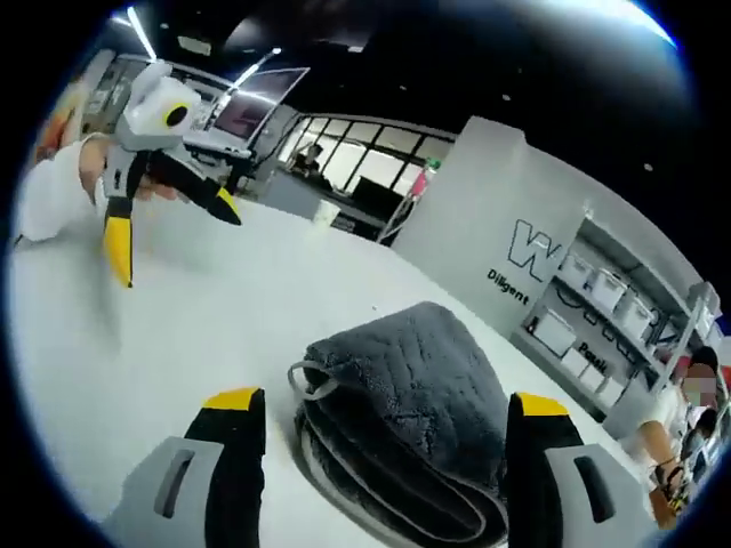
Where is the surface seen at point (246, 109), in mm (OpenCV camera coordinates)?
(-352, -467, 438)

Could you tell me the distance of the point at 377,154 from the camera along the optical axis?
160.15 inches

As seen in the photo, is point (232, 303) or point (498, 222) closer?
point (232, 303)

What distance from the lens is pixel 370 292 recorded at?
489mm

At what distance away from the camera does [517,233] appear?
2240mm

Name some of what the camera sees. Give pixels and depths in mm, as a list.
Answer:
- monitor (256, 109): 415 mm
- towel (422, 388): 126 mm

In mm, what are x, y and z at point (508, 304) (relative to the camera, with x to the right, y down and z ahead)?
(1350, 200, 2262)

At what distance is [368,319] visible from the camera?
380 millimetres

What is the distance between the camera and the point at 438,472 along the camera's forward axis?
0.323 feet

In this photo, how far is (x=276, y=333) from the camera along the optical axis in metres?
0.233

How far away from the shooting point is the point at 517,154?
2142 millimetres

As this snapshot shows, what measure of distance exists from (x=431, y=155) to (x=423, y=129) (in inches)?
23.52

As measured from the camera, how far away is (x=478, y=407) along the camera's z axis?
122mm

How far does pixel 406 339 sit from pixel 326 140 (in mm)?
6188

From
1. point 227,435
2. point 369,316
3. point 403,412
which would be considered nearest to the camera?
point 227,435

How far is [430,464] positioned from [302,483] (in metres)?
0.084

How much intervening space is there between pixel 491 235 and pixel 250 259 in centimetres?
255.4

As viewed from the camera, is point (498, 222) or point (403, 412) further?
point (498, 222)
